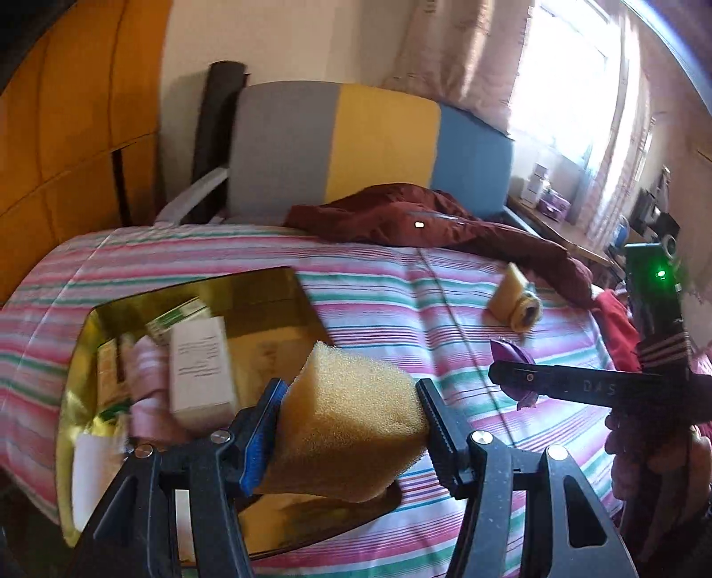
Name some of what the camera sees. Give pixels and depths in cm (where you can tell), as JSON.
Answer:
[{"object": "gold-lined box", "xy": [276, 289], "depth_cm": 32.1}, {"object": "tape roll", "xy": [514, 298], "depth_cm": 35.6}, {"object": "dark red jacket", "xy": [423, 218], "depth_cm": 46.6}, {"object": "packet", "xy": [512, 354], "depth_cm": 18.8}, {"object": "orange wardrobe", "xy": [67, 111]}, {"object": "white carton", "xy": [200, 365], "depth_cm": 19.6}]

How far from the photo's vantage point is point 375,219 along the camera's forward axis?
0.433 metres

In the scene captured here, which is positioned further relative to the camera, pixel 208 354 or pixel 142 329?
pixel 142 329

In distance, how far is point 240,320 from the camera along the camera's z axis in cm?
30.6

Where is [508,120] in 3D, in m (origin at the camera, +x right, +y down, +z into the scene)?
(0.616, -0.740, 0.737)

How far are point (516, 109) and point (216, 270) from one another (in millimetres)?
1499

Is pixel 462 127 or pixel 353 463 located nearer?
pixel 353 463

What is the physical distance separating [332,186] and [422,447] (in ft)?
3.138

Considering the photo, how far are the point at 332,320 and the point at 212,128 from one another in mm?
989

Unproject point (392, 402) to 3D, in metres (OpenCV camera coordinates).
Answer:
(0.015, 0.032, 0.091)

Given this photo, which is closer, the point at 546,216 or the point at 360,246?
the point at 360,246

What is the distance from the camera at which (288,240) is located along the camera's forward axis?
0.450m

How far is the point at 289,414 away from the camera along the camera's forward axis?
90 millimetres

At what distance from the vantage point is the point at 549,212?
1054 millimetres

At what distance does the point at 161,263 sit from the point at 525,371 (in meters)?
0.494

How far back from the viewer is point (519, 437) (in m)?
0.231

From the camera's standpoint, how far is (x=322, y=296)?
35.6 cm

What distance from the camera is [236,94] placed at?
74.7 centimetres
